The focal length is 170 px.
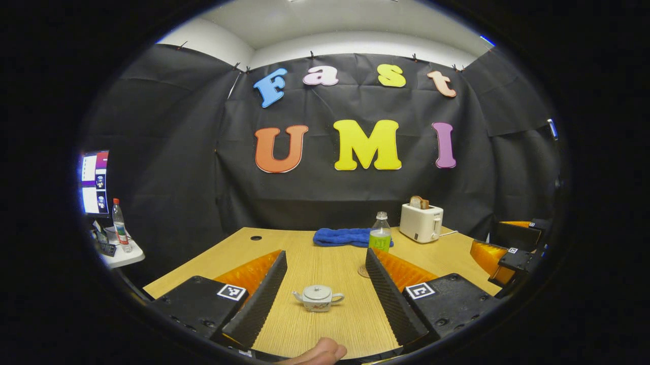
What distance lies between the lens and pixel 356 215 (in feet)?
2.462

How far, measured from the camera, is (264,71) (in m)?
0.854

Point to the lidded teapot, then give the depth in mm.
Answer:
(318, 297), 211 mm

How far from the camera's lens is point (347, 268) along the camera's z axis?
0.425 metres

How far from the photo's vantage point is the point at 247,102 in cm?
84.4

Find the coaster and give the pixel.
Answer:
(362, 270)

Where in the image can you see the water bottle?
(381,234)

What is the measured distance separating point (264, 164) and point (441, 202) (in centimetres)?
95.8

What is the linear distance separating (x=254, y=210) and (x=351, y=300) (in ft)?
2.302

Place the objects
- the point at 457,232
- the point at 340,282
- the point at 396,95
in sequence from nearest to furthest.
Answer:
the point at 340,282
the point at 457,232
the point at 396,95

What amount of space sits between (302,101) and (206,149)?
0.640 metres

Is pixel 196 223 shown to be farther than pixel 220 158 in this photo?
No

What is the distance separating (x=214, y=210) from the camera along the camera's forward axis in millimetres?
762

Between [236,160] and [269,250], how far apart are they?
57.7 centimetres

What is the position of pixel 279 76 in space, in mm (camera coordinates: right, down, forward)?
(-316, -856, 840)

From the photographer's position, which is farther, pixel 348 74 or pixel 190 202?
pixel 348 74

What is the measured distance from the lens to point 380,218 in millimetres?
368

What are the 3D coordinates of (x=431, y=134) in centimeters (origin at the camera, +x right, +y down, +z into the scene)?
(56.2, -31.4, 67.9)

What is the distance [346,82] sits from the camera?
783 millimetres

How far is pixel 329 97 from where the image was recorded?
788 millimetres

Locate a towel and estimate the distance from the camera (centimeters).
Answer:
[342,237], 61.2 centimeters

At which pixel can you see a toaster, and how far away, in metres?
(421, 222), 0.519 metres

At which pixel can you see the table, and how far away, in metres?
(325,263), 0.461 metres
